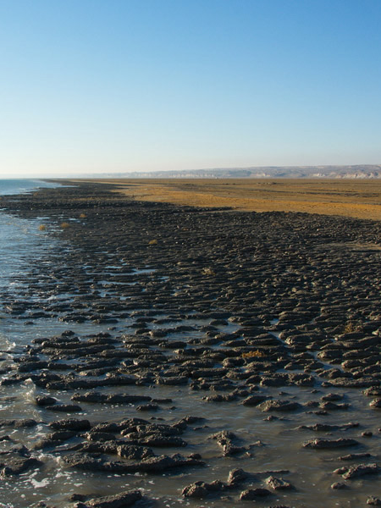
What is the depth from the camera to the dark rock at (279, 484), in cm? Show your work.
Opposite edges: (265, 480), (293, 488)
Actual span parallel to the image plane ≈ 37.8 cm
Apparent span = √((293 - 265)² + (488 - 480)²) = 29 px
Focal length ≈ 510 px
Depth = focal length × actual span / apparent span = 510 × 37.8 / 29 = 664.8 cm
